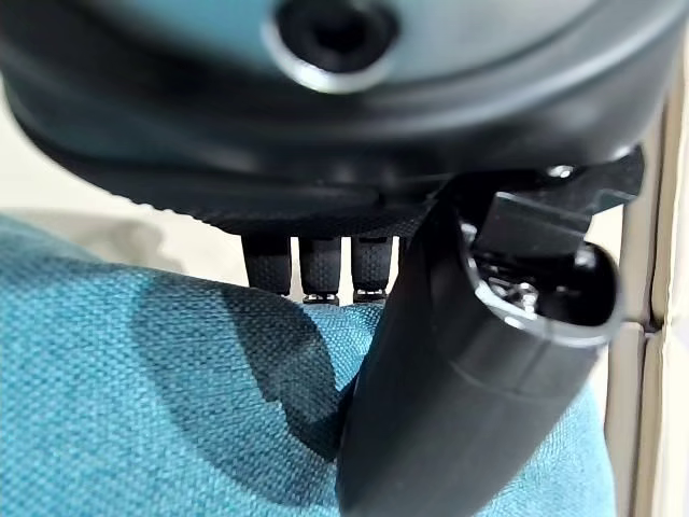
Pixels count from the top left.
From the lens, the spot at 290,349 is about 8.2 cm away.
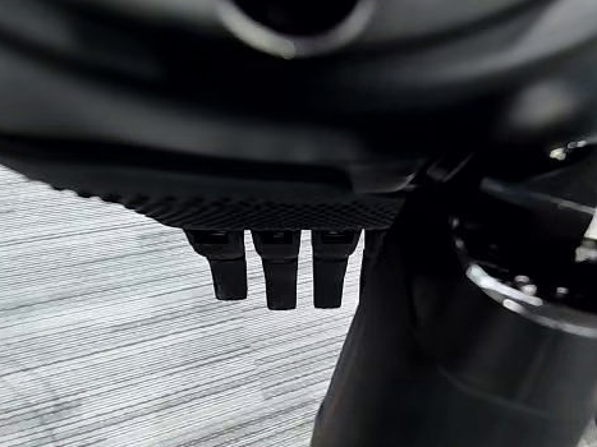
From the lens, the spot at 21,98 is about 5.3 cm away.
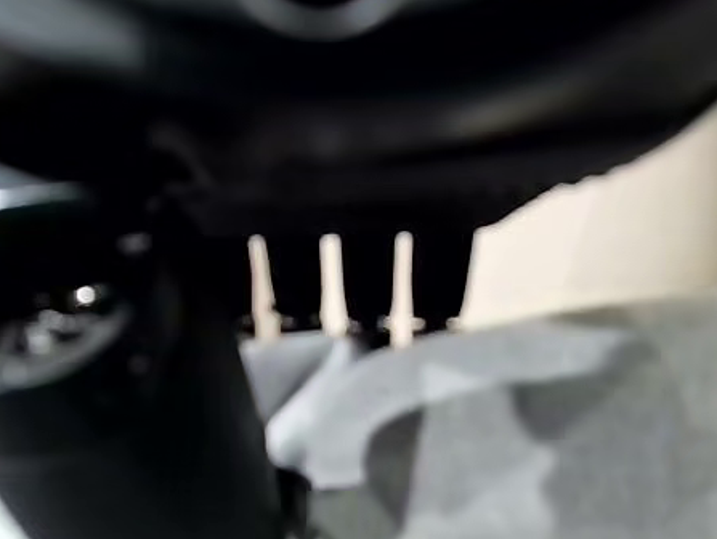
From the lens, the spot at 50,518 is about 5.6 cm away.
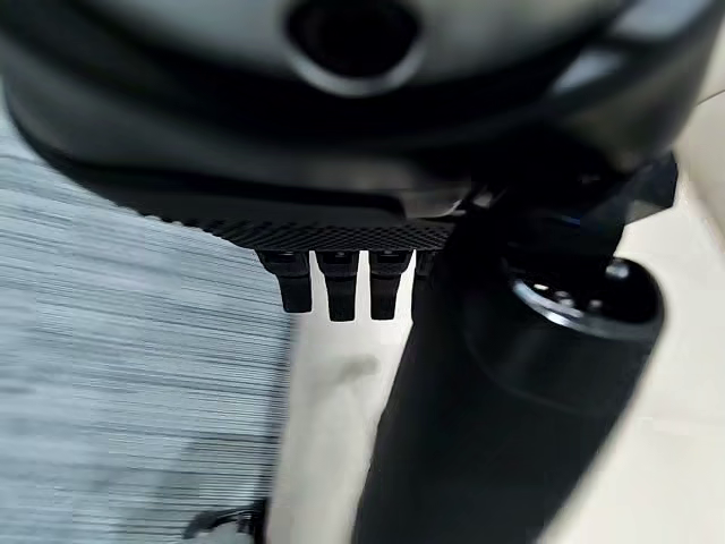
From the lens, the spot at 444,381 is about 6.3 cm away.
